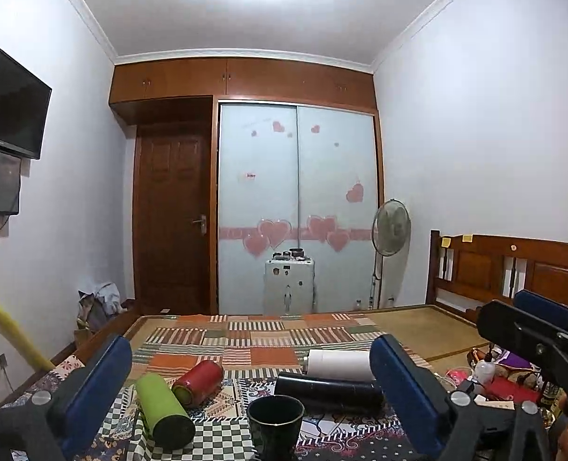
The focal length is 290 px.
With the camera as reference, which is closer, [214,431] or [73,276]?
[214,431]

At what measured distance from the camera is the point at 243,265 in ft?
7.996

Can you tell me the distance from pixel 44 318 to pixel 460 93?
2.942m

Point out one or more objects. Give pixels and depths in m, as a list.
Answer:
- dark green cup [276, 427]: 0.282 m
- black flask [329, 392]: 0.427 m
- white bottle [338, 365]: 0.493 m
- red bottle [200, 381]: 0.452 m
- bed [265, 337]: 1.283 m
- green bottle [163, 410]: 0.327 m

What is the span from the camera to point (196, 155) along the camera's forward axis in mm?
2914

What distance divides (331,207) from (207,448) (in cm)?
235.6

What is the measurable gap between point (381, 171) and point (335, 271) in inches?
41.16

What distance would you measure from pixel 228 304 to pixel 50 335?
149.7cm

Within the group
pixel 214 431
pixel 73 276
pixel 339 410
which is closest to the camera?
pixel 214 431

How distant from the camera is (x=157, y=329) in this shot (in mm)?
1282

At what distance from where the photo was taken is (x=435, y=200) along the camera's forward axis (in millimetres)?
1874

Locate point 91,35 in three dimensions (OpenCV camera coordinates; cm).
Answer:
(-146.7, -164.6, 154.1)

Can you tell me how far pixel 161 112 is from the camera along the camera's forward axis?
2.559 metres

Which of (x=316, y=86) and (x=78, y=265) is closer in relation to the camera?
(x=78, y=265)

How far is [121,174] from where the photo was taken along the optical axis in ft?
8.767

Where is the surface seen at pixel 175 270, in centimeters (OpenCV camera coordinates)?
(-114.0, 41.7, 287.2)

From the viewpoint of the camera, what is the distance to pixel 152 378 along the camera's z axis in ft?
1.391

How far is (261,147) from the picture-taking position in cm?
246.3
